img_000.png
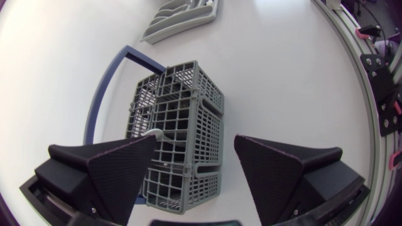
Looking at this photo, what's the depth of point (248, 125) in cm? Approximately 25.1 cm.
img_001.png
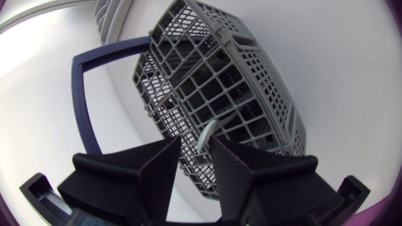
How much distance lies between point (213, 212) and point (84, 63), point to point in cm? Approximately 58.9 cm.
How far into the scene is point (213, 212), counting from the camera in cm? Approximately 42.4 cm.
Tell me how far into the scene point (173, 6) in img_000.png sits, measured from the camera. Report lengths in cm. Approximately 62.9 cm.
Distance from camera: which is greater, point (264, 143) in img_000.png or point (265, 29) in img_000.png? Point (265, 29) in img_000.png.
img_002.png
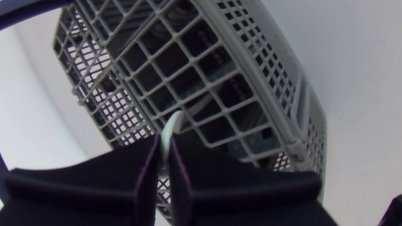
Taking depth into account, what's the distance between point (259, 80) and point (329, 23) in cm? Approximately 11.9 cm.
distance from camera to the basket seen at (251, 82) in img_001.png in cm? Approximately 9.8 cm.
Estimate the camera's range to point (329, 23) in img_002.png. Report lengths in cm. Approximately 15.7 cm.
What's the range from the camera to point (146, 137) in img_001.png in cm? Approximately 53.3 cm.
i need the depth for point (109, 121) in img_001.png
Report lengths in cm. Approximately 53.7 cm.
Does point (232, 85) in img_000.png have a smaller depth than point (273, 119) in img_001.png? No.
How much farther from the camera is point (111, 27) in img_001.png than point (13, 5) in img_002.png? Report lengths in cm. 27.6 cm.
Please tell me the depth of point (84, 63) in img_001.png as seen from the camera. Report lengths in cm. Approximately 9.5 cm.
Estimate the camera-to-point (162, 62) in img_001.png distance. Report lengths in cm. Approximately 15.0 cm.
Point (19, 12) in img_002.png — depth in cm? Approximately 8.9 cm.
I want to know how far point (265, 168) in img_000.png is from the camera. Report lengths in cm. Approximately 6.3 cm.
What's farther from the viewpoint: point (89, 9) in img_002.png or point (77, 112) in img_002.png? Point (77, 112) in img_002.png.
